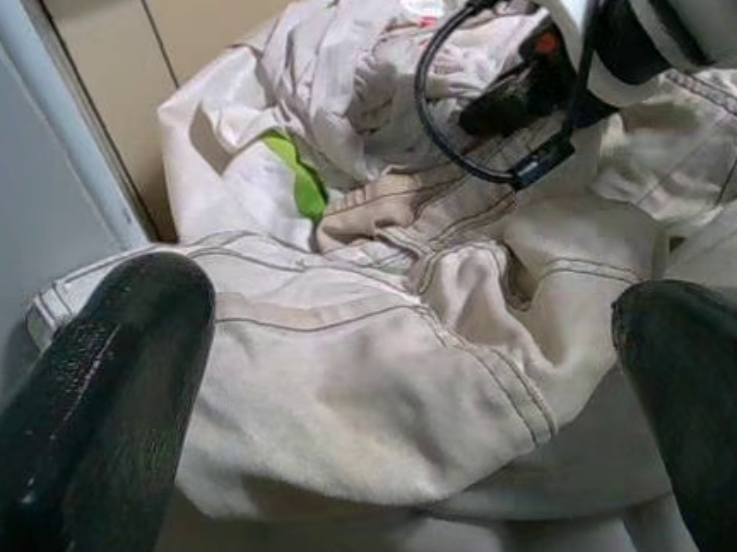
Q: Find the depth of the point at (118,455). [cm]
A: 6.9 centimetres.
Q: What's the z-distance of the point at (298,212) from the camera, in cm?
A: 42.3 centimetres.
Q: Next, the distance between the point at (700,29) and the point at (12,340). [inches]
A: 12.2 inches.
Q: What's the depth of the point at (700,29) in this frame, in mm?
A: 290 millimetres.
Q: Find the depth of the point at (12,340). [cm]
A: 27.3 centimetres.
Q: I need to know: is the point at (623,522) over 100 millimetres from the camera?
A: Yes.
